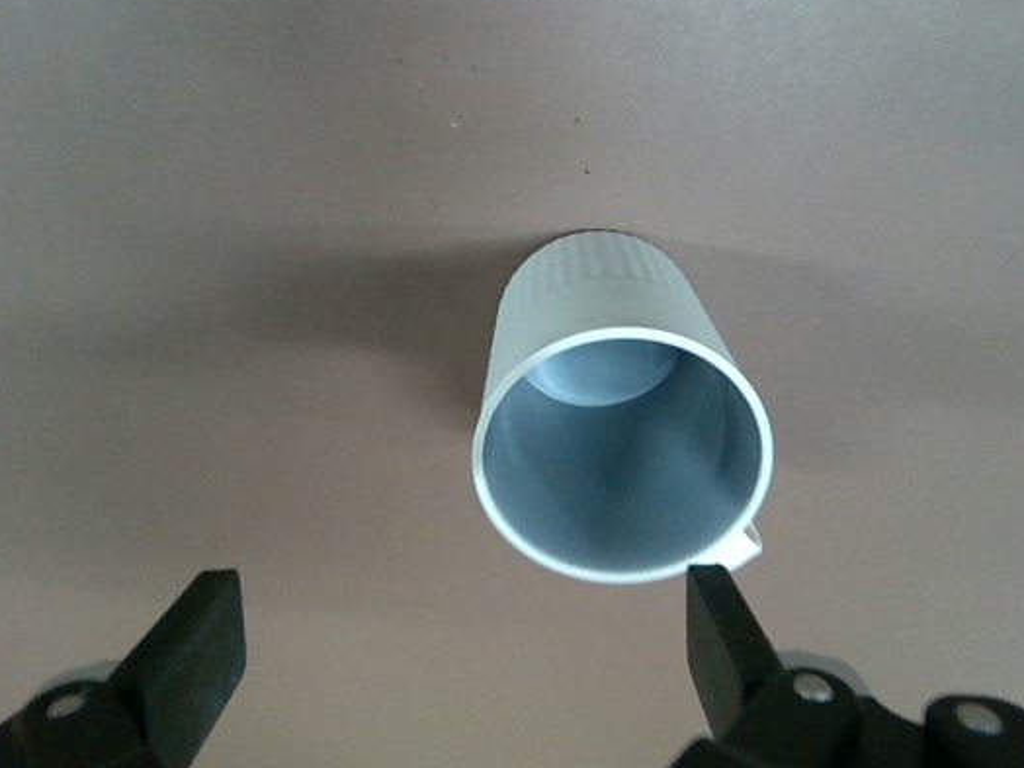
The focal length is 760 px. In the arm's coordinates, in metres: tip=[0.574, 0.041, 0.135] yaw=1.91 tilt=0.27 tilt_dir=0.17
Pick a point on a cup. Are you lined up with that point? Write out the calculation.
Cup: at (622, 440)
Spot straight below the gripper: (480, 476)
Error right in the image ≈ 0.046 m
Error up in the image ≈ -0.035 m (as if seen from straight overhead; perspective puts the point's pixel above the landing spot)
Image right, in the arm's axes = (cos(yaw), sin(yaw)) = (cos(1.91), sin(1.91)) = (-0.333, 0.943)
Image up, in the arm's axes = (-sin(yaw), cos(yaw)) = (-0.943, -0.333)
Move = error right × image right + error up × image up = 0.046 × (-0.333, 0.943) + (-0.035) × (-0.943, -0.333) = (0.018, 0.055) m
New position = tip + move = (0.574, 0.041) + (0.018, 0.055) = (0.592, 0.096) m
Length of the move = √(0.018² + 0.055²) = 0.058 m
Lined up (within 0.02 m)? 0.058 ≥ 0.02, so no
